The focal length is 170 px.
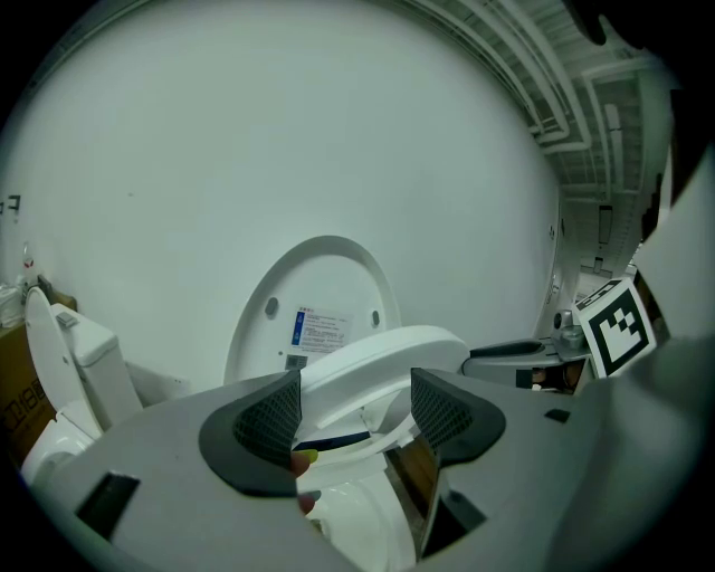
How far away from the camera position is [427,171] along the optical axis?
19.67 inches

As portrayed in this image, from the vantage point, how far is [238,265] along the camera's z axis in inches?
15.14

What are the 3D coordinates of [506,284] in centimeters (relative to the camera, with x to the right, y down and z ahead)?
(89.5, -1.4, 79.6)

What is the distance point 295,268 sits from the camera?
369 mm

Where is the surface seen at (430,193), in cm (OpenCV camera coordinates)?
(26.7, -32.8, 52.0)

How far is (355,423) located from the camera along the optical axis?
16.08 inches

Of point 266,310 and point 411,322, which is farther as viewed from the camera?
point 411,322

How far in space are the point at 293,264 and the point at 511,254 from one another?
113.3 centimetres

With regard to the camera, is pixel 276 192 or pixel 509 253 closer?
pixel 276 192

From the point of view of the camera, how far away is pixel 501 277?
0.76m

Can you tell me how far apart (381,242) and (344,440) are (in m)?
0.57

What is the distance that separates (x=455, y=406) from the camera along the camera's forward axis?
5.1cm

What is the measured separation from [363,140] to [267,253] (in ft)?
1.43

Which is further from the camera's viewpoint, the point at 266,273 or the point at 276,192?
the point at 276,192

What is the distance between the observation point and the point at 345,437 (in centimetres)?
35.9

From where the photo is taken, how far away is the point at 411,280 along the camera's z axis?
558 mm

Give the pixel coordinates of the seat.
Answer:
[380, 363]

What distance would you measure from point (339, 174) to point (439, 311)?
1.976ft
